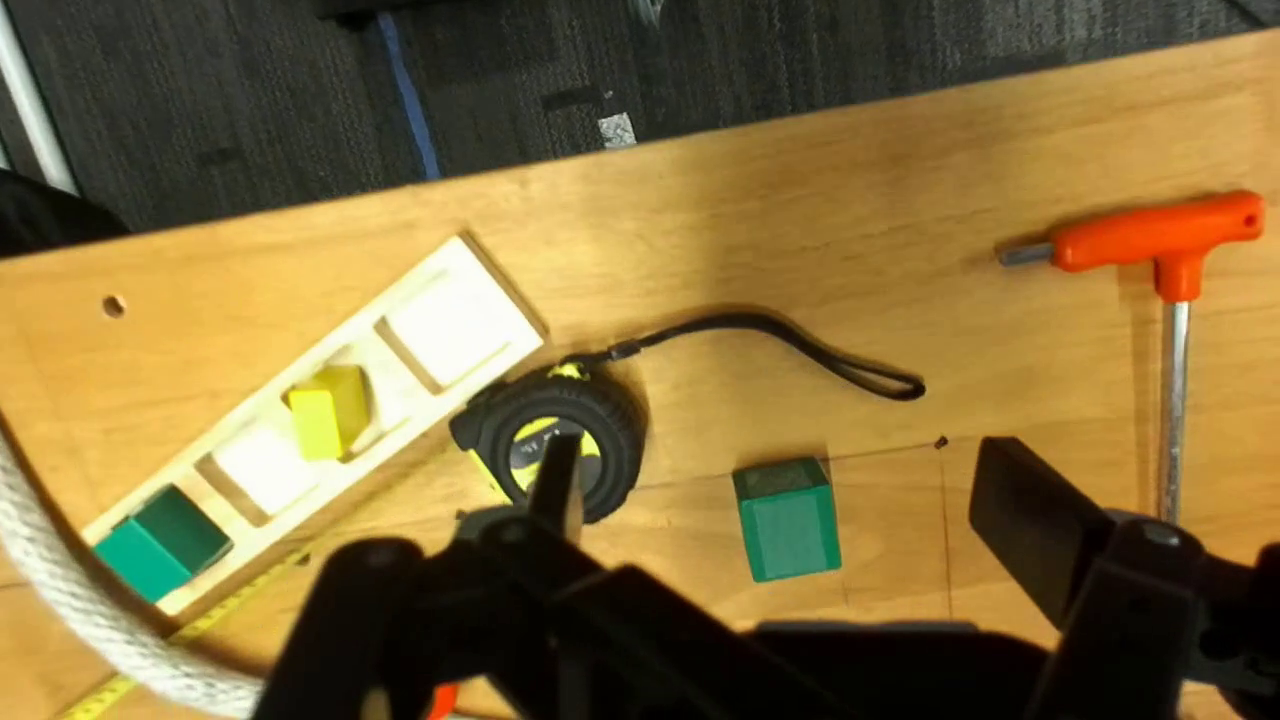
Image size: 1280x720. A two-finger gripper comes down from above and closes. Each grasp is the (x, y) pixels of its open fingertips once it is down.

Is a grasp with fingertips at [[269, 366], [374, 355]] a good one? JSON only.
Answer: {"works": false, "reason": "slips"}

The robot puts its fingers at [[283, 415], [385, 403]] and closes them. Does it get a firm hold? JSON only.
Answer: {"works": true}

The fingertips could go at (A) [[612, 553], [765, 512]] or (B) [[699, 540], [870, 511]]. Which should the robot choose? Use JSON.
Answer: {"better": "B", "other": "finger_hits_object"}

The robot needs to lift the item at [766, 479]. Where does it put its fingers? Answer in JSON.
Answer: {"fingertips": [[714, 522], [850, 494]]}

